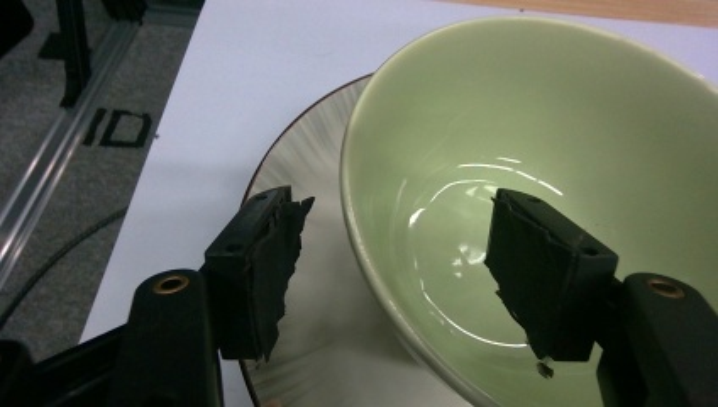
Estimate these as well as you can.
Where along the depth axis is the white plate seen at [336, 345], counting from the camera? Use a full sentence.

The white plate seen at [336, 345] lies at roughly 12.8cm from the camera.

